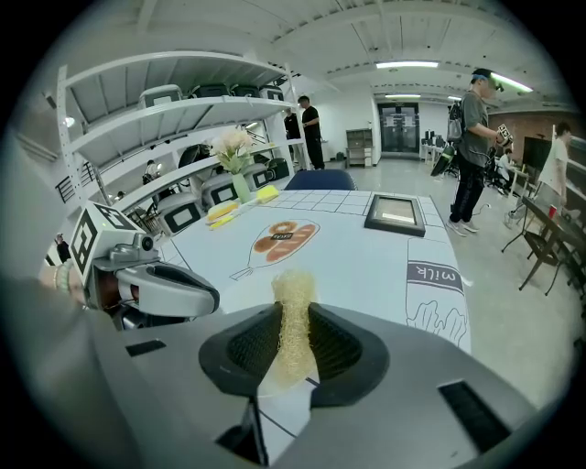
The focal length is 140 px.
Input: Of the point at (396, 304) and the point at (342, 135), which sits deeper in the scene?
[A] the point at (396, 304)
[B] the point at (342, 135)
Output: [B]
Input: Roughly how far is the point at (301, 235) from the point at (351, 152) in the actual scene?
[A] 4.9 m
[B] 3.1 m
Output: [A]
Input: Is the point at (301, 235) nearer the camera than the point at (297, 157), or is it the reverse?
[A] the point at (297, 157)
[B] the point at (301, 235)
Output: [B]
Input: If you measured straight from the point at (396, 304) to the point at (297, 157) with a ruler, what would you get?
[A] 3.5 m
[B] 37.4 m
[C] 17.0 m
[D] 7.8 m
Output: [A]
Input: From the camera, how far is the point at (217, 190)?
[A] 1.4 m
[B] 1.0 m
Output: [B]
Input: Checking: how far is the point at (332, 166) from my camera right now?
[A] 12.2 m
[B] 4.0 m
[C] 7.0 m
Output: [B]
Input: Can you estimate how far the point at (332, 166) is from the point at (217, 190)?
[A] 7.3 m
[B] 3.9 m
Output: [B]
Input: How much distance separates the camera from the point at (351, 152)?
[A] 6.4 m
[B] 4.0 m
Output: [B]
